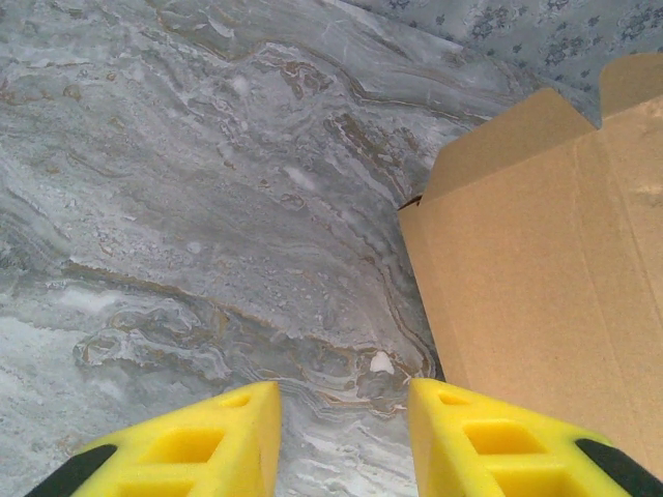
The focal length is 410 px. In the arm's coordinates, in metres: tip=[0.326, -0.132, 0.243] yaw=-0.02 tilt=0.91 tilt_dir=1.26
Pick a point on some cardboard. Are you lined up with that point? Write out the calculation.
Cardboard: pixel (532, 232)
Where the gripper would land, going straight down: (234, 417)
Offset right in the picture ~ 0.141 m
Offset up in the picture ~ 0.098 m
Picture right, in the arm's axes = (cos(yaw), sin(yaw)) = (cos(-0.02), sin(-0.02)) = (1.000, -0.020)
Picture up, in the arm's axes = (-sin(yaw), cos(yaw)) = (0.020, 1.000)
Move = offset right * picture right + offset up * picture up = 0.141 * (1.000, -0.020) + 0.098 * (0.020, 1.000) = (0.143, 0.095) m
Target = tip + move = (0.326, -0.132) + (0.143, 0.095) = (0.469, -0.037) m
Distance to move = sqrt(0.143**2 + 0.095**2) = 0.172 m
Lined up (within 0.02 m)? 0.172 >= 0.02, so no
